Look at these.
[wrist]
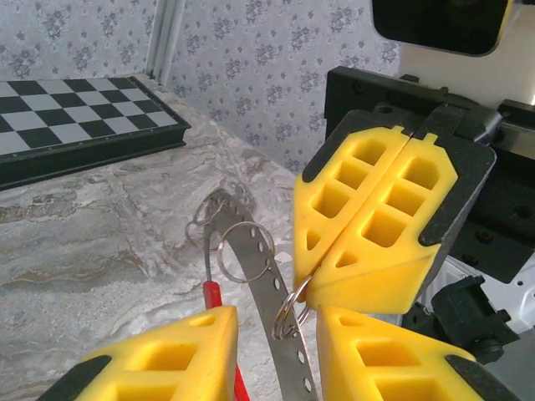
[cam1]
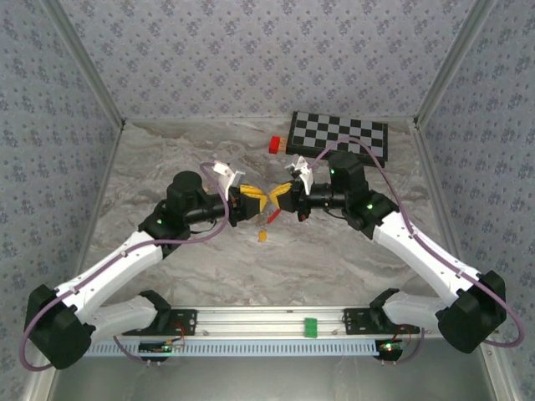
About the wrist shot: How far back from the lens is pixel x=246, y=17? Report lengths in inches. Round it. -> 27 inches.
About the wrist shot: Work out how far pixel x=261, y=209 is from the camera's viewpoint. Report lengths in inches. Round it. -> 23 inches.
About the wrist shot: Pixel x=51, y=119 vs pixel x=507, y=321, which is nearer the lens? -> Pixel x=507, y=321.
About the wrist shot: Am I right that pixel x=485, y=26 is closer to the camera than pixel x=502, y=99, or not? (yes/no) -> Yes.
